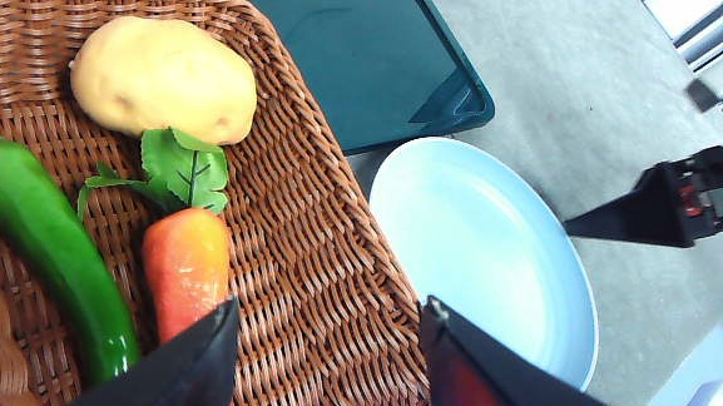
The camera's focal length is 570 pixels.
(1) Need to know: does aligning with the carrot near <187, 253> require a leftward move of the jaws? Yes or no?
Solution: yes
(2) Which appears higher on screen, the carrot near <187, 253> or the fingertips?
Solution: the carrot near <187, 253>
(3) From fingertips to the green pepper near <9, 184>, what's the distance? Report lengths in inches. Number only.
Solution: 6.9
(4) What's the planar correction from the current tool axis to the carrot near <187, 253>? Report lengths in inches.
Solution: 2.5 to the left and 1.5 down
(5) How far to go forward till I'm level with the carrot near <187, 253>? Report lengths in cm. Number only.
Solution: 12.2
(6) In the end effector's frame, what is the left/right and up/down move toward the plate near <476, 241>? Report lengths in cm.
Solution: 10.9 to the right and 10.8 down
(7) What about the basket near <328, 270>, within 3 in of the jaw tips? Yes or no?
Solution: no
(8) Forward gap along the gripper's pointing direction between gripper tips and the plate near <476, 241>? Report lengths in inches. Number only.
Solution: 11.3
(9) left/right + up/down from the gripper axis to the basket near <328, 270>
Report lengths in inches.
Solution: 0.1 to the left and 2.7 down
